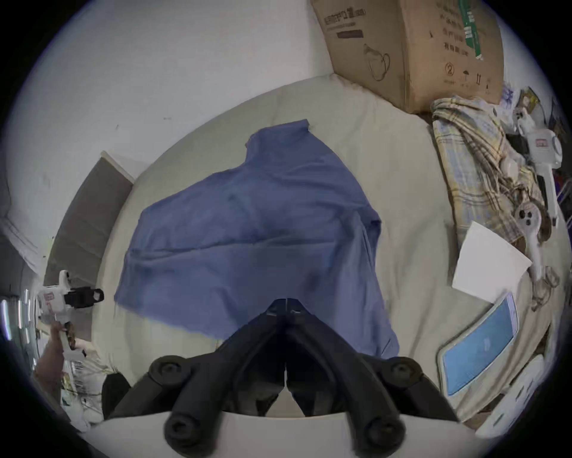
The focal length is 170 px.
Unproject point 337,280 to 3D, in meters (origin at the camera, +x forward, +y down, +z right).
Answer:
(0.171, 0.055, 0.055)

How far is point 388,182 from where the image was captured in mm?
217

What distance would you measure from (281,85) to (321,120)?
557 millimetres

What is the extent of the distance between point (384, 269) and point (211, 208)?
0.31 meters

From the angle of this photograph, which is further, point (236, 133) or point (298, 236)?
point (236, 133)

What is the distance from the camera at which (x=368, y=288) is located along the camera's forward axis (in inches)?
6.30

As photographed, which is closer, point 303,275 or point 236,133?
point 303,275

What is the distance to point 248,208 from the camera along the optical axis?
0.903 ft

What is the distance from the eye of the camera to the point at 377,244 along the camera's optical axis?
0.603 feet

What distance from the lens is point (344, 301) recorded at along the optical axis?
0.16m

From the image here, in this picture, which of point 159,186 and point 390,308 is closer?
point 390,308

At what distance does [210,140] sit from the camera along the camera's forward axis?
0.54m

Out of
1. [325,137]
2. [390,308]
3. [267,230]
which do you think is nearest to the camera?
[390,308]

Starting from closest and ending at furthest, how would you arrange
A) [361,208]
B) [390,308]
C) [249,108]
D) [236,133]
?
1. [390,308]
2. [361,208]
3. [236,133]
4. [249,108]

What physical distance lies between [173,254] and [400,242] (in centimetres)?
38.5

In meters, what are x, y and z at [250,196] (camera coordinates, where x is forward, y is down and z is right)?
(0.284, -0.056, -0.061)

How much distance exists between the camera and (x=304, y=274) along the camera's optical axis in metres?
0.19

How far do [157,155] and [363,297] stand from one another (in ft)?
4.21

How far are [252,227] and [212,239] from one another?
80mm

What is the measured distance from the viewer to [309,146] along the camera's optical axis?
304mm

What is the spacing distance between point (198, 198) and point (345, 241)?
12.86 inches

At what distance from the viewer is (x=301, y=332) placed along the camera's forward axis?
0.07m

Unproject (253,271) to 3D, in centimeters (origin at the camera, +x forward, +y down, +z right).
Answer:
(21.4, 5.5, -4.2)
